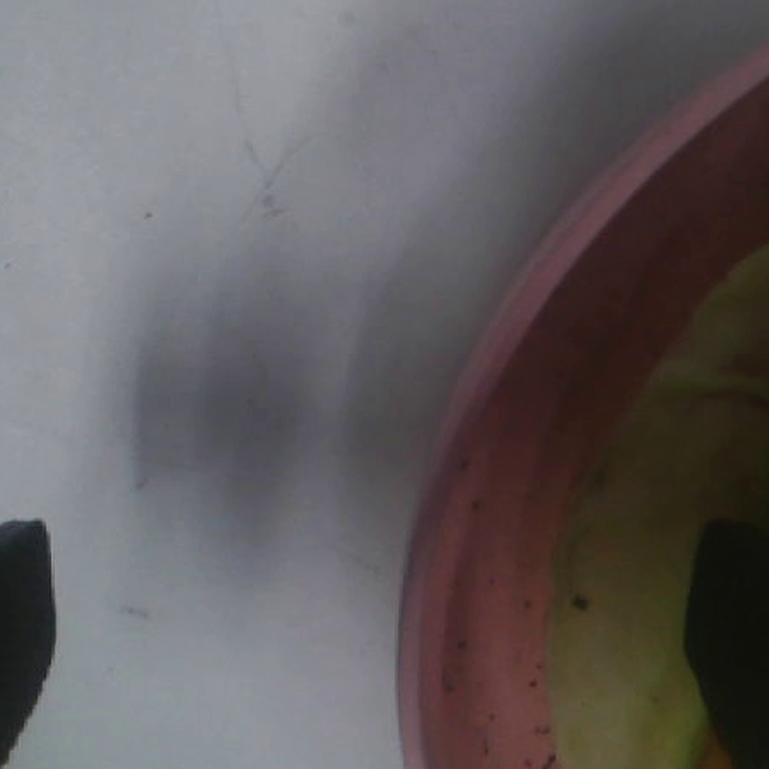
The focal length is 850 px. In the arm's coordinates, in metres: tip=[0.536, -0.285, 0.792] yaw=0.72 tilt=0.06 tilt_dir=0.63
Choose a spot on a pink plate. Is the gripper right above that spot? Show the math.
Pink plate: at (708, 185)
Going straight down, the gripper lands at: (358, 448)
Offset right in the picture ~ 0.050 m
Offset up in the picture ~ 0.051 m
Picture right, in the arm's axes = (cos(yaw), sin(yaw)) = (cos(0.72), sin(0.72)) = (0.752, 0.659)
Picture up, in the arm's axes = (-sin(yaw), cos(yaw)) = (-0.659, 0.752)
Move = offset right * picture right + offset up * picture up = 0.050 * (0.752, 0.659) + 0.051 * (-0.659, 0.752) = (0.004, 0.071) m
New position = tip + move = (0.536, -0.285) + (0.004, 0.071) = (0.540, -0.214) m
Length of the move = sqrt(0.004**2 + 0.071**2) = 0.071 m
Lined up (within 0.02 m)? 0.071 >= 0.02, so no
